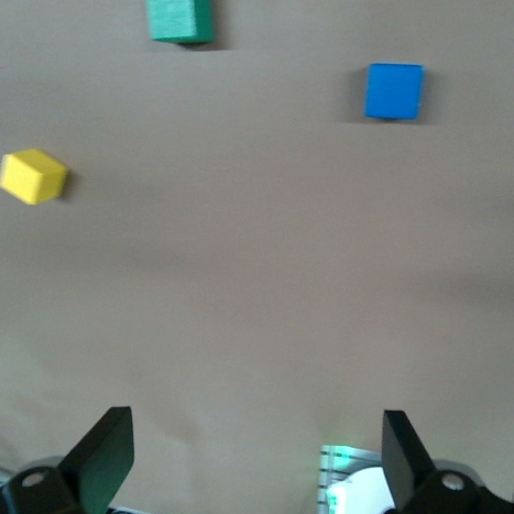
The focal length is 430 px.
In a per-half count of items, which half's total, left or right, does the green cube near (175, 21) not add to?
right
From the camera's view, which side of the blue cube near (393, 94) faces away from the green cube near (175, 21), left or right, so a sideways reach there won't hit the green cube near (175, 21)?
right
